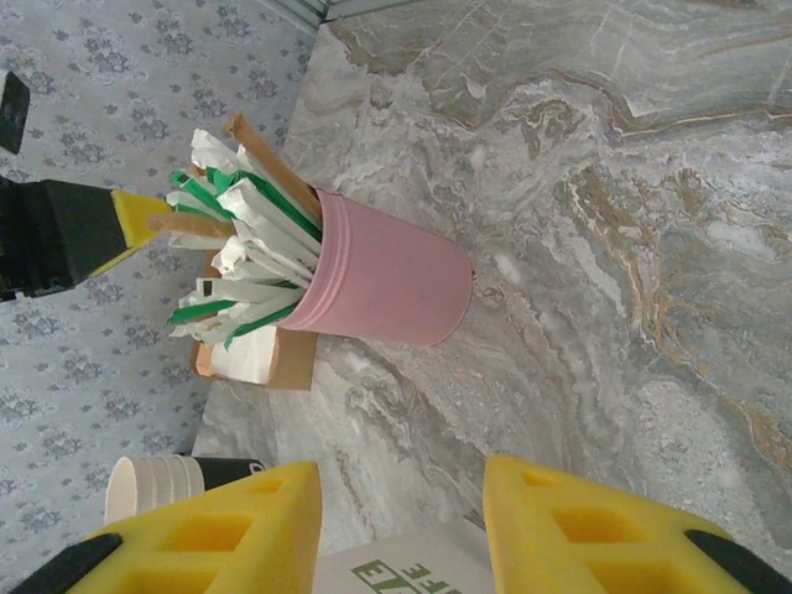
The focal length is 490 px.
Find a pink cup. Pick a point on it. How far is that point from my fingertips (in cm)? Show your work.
Where the fingertips would meet: at (403, 480), depth ~ 9.3 cm
Pink cup: at (391, 281), depth ~ 35.0 cm
Forward = object depth - fingertip depth = 35.0 - 9.3 = 25.7 cm
Right of the fingertips ~ -0.5 cm
Down from the fingertips ~ -4.7 cm
Distance = sqrt(forward**2 + right**2 + down**2) = sqrt(25.7**2 + (-0.5)**2 + (-4.7)**2) = 26.1 cm
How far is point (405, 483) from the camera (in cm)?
43.1
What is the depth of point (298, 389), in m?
0.544
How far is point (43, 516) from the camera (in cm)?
69.0
